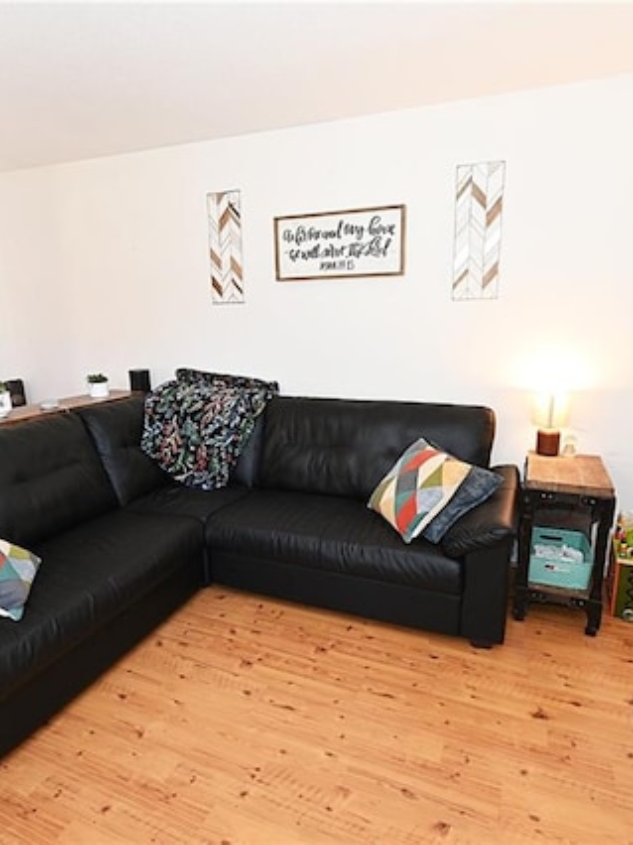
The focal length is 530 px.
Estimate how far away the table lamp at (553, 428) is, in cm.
265.4
